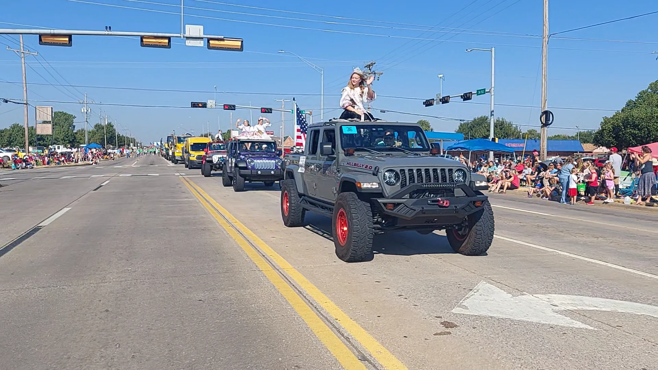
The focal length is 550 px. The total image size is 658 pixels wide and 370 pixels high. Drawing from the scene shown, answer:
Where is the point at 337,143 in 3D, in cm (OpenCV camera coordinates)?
(13, -66, 869)

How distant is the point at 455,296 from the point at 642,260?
380 cm

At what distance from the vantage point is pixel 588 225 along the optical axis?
11953 millimetres

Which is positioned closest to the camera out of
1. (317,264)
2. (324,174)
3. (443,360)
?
(443,360)

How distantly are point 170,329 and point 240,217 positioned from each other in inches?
307

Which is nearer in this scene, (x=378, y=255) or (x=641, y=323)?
(x=641, y=323)

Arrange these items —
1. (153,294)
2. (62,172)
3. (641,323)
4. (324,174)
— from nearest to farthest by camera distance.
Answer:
(641,323) < (153,294) < (324,174) < (62,172)

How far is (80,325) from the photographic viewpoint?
5039 mm

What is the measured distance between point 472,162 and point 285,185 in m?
28.0

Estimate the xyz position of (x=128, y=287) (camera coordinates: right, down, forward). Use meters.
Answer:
(-2.33, 1.19, 6.38)

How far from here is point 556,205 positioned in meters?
17.2

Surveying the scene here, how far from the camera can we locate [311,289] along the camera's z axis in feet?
20.2

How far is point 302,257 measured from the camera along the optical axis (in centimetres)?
800

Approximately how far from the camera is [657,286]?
6355 mm

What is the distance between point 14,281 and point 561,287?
648 cm

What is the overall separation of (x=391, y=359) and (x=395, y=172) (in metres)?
3.48

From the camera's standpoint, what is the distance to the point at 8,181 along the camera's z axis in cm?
2867

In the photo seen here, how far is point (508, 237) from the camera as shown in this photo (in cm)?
981

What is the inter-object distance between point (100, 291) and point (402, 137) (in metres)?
5.08

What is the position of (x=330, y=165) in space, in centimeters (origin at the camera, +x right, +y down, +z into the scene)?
(3, -30, 878)

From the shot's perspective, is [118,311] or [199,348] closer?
[199,348]

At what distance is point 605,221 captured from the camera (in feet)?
42.4
